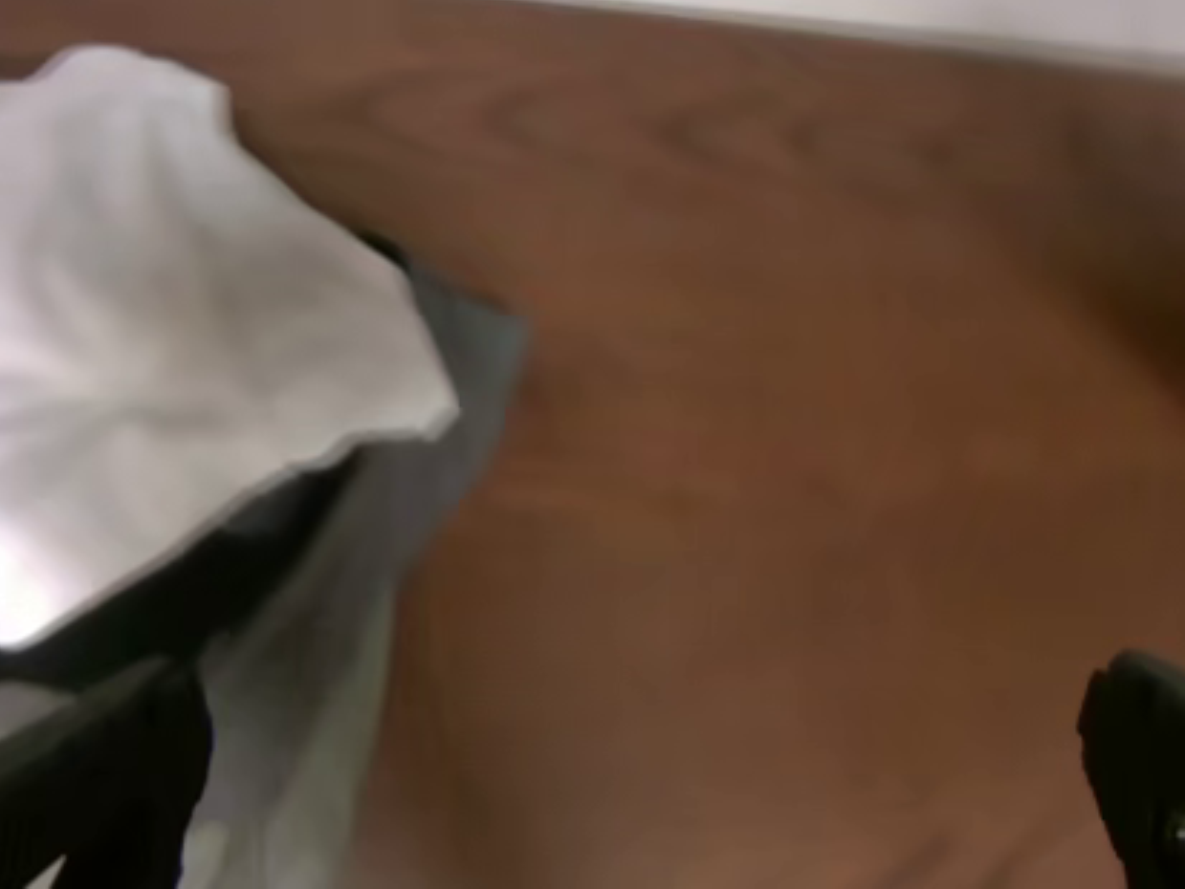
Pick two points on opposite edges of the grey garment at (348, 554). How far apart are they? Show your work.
True size ≈ 25.9 cm
Edges: (210, 815), (483, 304)
Size in the image = √((483 - 210)² + (815 - 304)²) = 579 px
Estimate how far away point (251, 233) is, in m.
0.33
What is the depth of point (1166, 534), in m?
0.58
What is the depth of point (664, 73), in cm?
62.3
